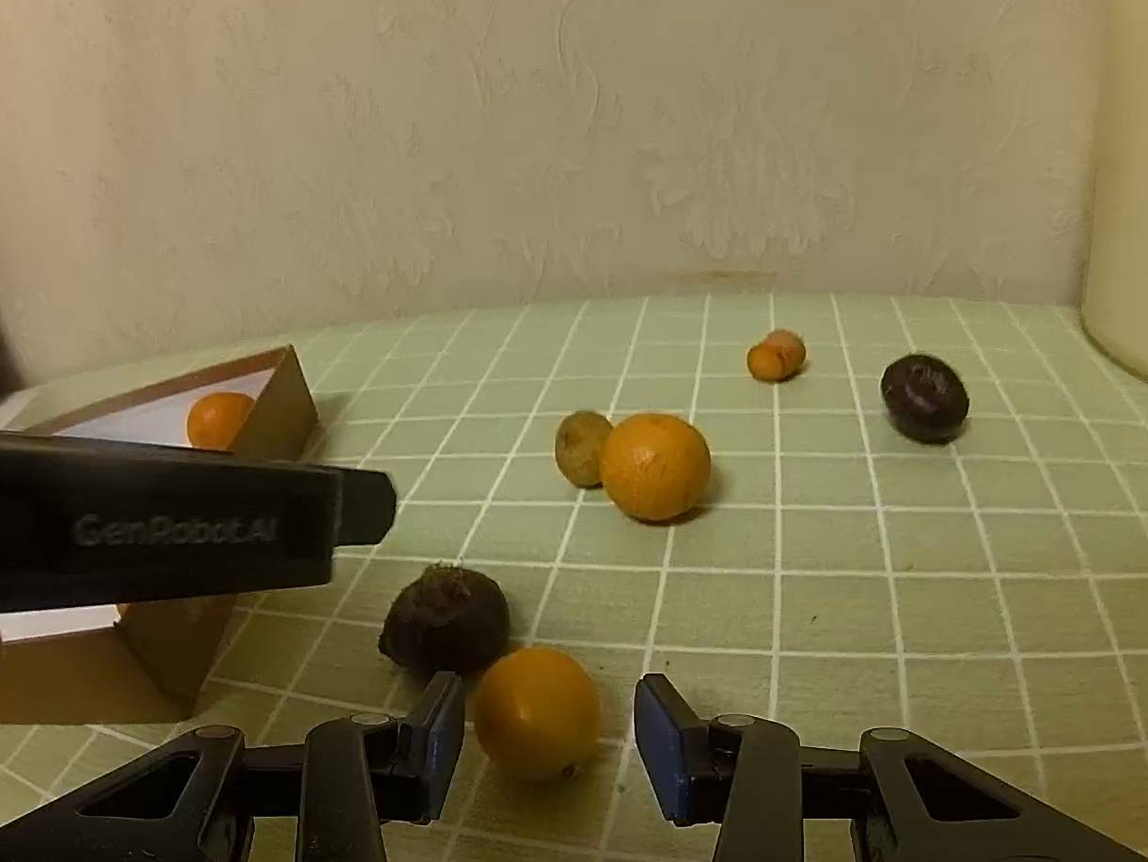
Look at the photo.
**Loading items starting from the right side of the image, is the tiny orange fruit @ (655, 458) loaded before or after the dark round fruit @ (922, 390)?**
after

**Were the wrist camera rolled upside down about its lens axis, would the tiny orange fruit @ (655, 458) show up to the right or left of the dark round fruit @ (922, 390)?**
right

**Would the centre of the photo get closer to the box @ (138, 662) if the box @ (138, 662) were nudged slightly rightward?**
yes

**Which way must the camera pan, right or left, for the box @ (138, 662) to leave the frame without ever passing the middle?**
right

